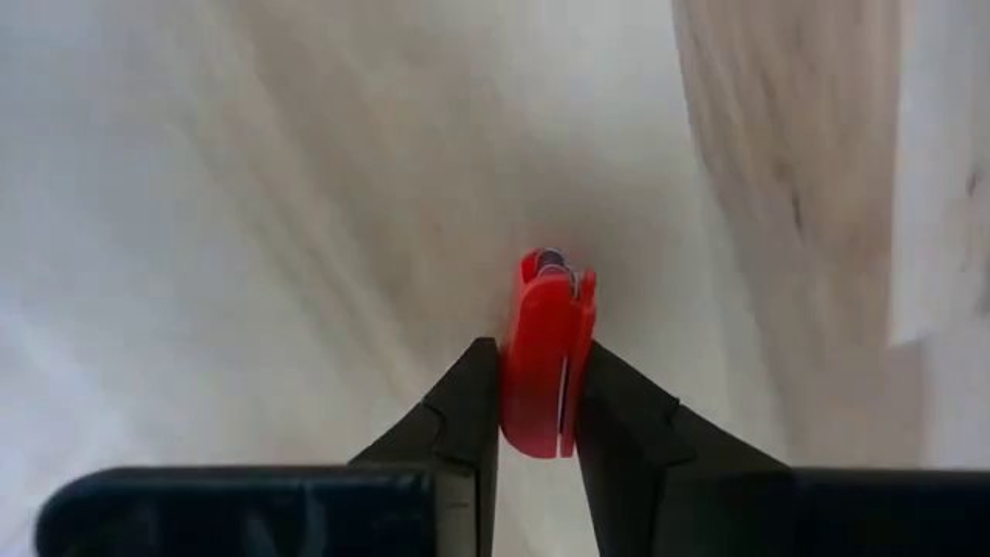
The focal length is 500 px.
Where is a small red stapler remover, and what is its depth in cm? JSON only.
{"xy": [546, 353], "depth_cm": 9.7}
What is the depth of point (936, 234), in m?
0.119
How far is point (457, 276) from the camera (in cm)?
11.0
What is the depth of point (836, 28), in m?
0.098
